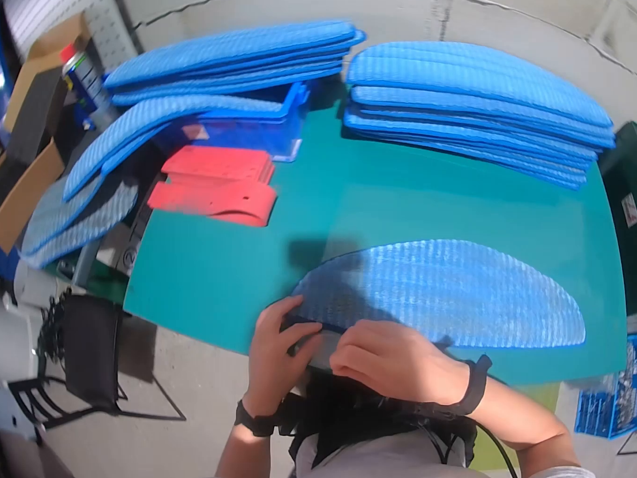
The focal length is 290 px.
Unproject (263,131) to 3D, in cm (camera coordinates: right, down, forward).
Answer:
(-10.0, -18.0, 46.3)

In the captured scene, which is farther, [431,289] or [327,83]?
[327,83]

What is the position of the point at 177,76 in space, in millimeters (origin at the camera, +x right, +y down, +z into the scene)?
(-280, -296, 431)

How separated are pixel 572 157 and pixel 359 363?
0.559m

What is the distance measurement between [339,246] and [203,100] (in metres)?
0.337

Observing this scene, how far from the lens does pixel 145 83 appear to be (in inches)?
17.44

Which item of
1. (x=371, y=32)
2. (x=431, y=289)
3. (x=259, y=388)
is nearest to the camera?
(x=259, y=388)

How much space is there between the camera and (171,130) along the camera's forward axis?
51.4 centimetres

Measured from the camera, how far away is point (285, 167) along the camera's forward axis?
20.42 inches

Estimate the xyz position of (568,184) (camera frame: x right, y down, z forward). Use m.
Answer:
(0.523, -0.118, 0.431)

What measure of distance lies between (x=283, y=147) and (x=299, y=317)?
0.298 metres

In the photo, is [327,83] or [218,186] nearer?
[218,186]

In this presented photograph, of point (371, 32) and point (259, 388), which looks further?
point (371, 32)

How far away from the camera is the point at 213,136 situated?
19.86 inches

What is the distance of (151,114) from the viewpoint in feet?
1.279

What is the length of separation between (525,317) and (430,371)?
24.1 centimetres

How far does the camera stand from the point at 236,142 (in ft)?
1.625

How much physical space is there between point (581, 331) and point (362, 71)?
22.56 inches

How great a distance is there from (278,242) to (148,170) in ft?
1.481

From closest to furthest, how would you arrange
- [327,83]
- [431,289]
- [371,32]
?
[431,289], [371,32], [327,83]

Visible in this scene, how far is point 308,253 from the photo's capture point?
0.457 m

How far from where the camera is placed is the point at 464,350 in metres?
0.367

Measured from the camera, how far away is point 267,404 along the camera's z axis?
318 millimetres
